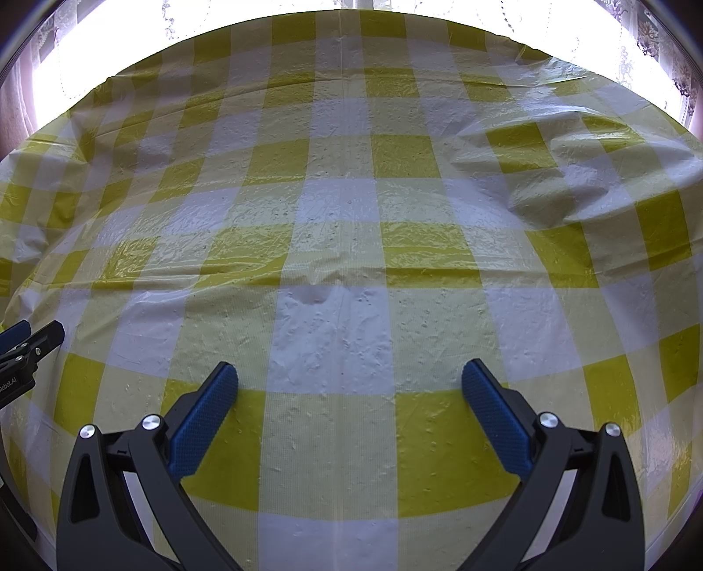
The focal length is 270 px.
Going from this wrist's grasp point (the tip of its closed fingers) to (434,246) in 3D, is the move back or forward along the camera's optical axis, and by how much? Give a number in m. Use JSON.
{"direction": "forward", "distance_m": 0.032}

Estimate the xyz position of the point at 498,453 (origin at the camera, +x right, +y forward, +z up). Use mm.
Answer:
(48, 68, -53)

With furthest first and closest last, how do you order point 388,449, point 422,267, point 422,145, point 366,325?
1. point 422,145
2. point 422,267
3. point 366,325
4. point 388,449

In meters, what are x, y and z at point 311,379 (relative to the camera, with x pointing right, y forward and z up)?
(-0.018, 0.115, -0.038)

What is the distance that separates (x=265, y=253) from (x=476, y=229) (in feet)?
0.466

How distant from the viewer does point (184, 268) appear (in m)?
0.154

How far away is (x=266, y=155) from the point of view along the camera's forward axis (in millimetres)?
223

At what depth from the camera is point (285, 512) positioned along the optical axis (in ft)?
0.261

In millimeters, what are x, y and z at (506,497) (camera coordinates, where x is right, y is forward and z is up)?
(67, 78, -89)

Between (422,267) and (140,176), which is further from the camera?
(140,176)

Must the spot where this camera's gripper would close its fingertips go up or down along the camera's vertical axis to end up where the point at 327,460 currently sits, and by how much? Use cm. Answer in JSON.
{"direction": "down", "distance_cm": 3.1}

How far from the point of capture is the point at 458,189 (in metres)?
0.196

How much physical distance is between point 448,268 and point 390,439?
99mm

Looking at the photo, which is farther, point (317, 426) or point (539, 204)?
point (539, 204)

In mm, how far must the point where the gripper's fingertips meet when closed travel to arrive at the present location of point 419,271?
65

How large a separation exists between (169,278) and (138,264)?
46 mm

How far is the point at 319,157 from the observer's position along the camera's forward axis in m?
0.218

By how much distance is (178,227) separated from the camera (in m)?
0.182

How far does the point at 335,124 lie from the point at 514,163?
0.557 ft

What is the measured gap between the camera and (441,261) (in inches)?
6.05

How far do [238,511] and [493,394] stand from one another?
111mm

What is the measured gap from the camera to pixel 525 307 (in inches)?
5.27

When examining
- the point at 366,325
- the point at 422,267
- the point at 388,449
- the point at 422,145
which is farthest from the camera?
the point at 422,145

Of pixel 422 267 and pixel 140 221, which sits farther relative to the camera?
pixel 140 221

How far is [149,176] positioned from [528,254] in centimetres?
38.0

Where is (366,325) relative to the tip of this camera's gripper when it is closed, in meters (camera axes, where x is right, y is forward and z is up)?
(0.006, 0.001, 0.021)

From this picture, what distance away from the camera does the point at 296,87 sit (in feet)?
0.773
